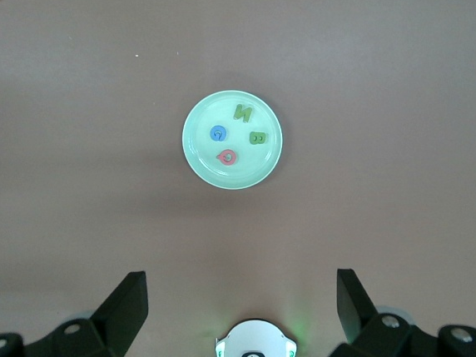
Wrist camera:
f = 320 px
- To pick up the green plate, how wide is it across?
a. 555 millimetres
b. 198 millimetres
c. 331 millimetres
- b
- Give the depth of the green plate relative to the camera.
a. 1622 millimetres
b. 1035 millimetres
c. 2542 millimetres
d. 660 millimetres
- d
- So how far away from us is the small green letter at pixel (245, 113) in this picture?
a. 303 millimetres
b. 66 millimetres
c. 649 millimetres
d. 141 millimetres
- c
